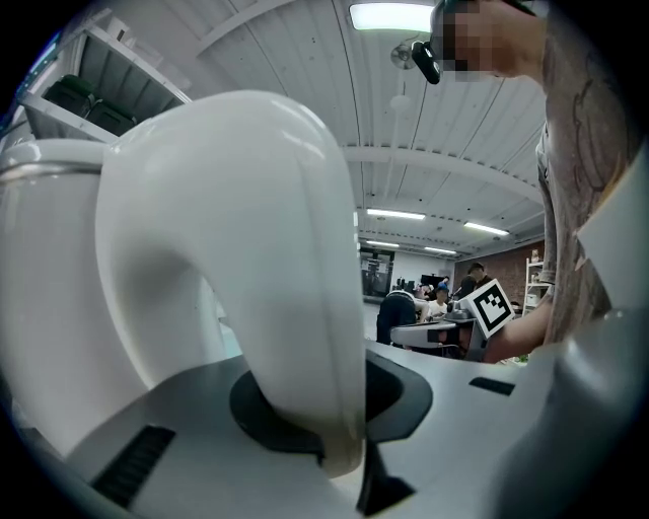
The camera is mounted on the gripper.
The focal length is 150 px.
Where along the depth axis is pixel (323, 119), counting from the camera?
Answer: 155.8 centimetres.
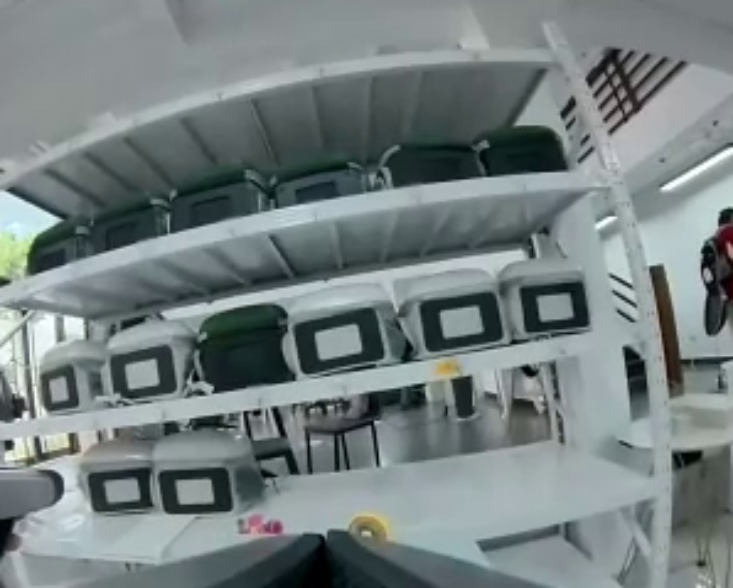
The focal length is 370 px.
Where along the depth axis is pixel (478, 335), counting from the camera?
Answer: 105.1 centimetres.
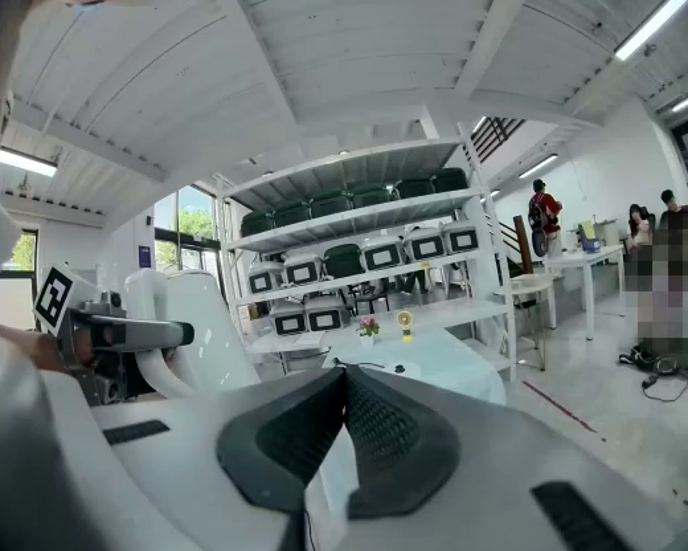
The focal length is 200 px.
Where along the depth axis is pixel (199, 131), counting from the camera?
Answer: 174.9 centimetres.
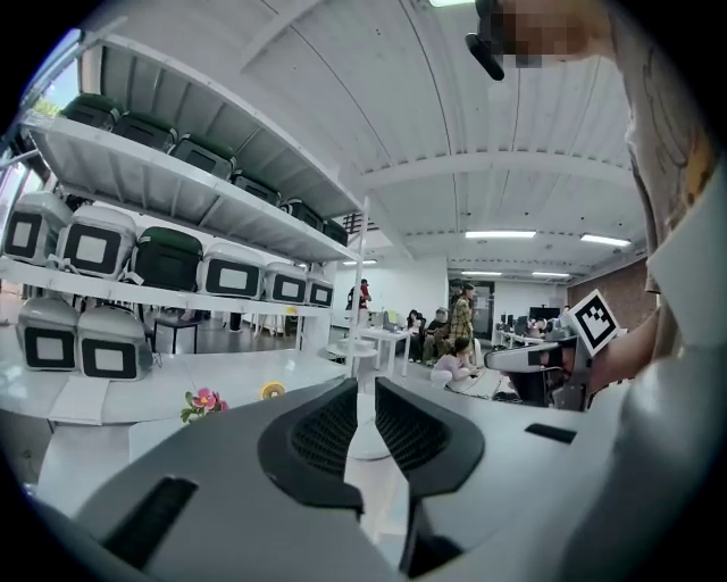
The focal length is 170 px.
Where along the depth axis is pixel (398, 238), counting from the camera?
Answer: 359.9 centimetres.
